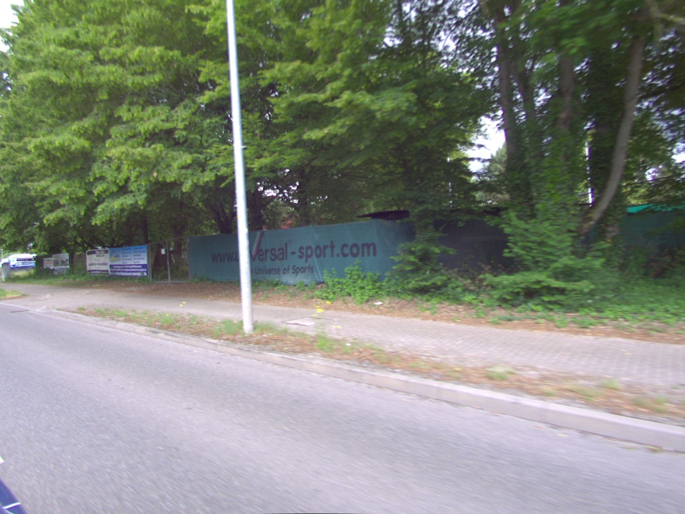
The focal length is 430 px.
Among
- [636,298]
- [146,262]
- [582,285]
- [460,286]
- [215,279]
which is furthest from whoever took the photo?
[146,262]

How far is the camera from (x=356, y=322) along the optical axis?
338 inches

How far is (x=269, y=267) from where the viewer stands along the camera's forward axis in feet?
48.2

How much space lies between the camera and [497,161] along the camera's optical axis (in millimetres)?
10186

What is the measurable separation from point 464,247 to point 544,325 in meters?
5.03

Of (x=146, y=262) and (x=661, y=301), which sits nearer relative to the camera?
(x=661, y=301)

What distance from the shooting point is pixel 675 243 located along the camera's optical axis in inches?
538

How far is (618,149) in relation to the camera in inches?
345

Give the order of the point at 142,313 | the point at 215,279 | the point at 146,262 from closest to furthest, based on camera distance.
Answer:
1. the point at 142,313
2. the point at 215,279
3. the point at 146,262

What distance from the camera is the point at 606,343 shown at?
6.25 metres

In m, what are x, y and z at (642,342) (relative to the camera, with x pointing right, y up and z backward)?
(4.14, -1.15, -6.18)

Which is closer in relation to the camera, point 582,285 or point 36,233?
point 582,285

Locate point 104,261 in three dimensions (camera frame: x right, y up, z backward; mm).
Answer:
(-14227, -250, -24710)

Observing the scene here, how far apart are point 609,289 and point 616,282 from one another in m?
0.24

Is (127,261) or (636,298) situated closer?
(636,298)

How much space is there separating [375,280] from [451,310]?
270 centimetres

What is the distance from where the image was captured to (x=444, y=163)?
10.1 m

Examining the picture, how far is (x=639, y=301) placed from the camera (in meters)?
8.14

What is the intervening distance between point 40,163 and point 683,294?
1672 cm

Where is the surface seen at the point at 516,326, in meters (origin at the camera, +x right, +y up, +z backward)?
(2.98, -1.16, -7.58)

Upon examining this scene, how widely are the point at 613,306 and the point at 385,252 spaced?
5.39m

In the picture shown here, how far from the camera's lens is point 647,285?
10.1 meters

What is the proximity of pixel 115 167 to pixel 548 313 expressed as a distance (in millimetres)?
11496
